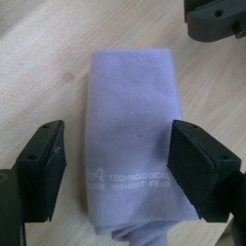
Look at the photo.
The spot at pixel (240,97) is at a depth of 181 millimeters.
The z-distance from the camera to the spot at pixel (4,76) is 106 millimeters.
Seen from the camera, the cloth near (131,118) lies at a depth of 93 millimeters.
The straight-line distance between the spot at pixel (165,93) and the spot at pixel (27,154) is 60 millimeters.
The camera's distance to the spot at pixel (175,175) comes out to 91 millimeters.
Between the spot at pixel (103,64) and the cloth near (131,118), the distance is 25 millimeters.
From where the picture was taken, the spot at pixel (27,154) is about 67 millimeters away.
